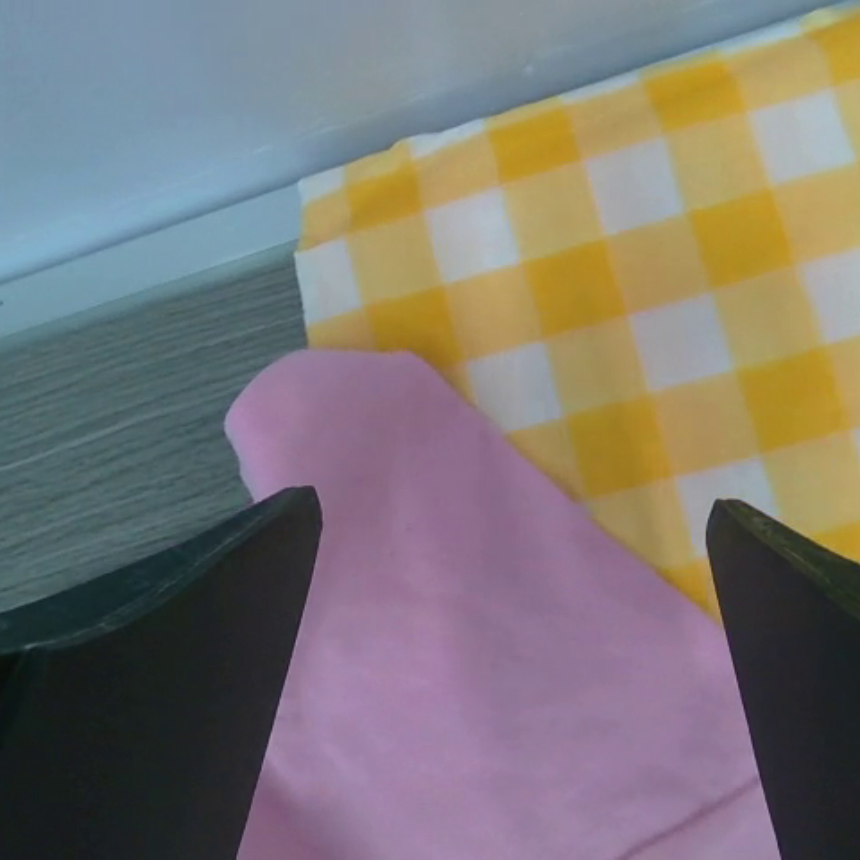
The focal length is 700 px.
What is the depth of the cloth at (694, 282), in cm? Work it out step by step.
Actual span ≈ 16.9 cm
Endpoints: (694, 54), (694, 599)
Apparent span = 599 - 54 = 545 px
Depth = focal length · actual span / apparent span = 700 · 16.9 / 545 = 21.7 cm
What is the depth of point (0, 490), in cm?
24.3
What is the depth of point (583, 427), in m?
0.212
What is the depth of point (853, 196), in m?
0.207
